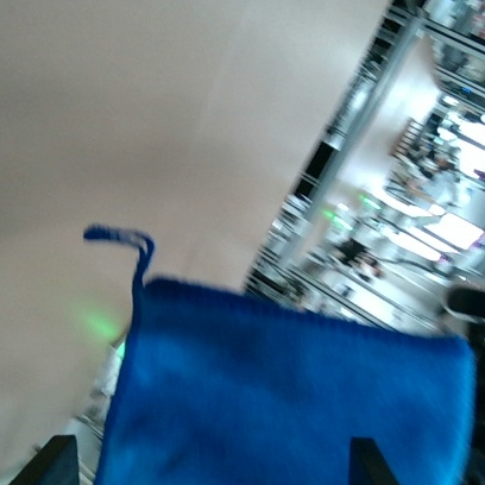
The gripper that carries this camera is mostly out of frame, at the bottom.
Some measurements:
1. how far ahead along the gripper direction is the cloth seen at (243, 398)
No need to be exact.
2 cm
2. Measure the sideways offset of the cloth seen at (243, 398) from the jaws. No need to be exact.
1 cm to the right
